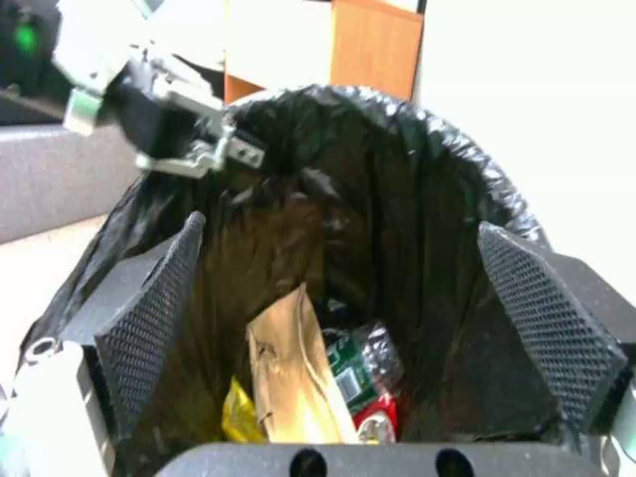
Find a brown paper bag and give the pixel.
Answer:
(291, 377)

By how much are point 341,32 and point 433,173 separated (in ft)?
1.413

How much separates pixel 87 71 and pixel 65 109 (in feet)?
0.066

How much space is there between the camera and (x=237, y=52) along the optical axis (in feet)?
2.525

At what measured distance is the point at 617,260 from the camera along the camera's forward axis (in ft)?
1.852

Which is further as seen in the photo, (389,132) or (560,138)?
(560,138)

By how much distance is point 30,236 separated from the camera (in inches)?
26.63

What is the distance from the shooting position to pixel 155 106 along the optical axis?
0.542ft

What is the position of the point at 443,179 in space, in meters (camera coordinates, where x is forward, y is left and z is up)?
(0.202, -0.079, 0.030)

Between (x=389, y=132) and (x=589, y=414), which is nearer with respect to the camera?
(x=589, y=414)

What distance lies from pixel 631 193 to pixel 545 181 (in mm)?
123

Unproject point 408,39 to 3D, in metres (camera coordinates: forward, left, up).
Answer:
(0.699, -0.197, 0.337)

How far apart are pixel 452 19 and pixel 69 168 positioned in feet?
2.846

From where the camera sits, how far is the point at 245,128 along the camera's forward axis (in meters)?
0.220

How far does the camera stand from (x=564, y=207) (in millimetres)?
607

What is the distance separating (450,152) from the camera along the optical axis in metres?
0.188

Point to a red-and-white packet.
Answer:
[375,411]

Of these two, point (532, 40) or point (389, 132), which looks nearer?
point (389, 132)

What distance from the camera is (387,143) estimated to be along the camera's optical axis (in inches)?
8.51
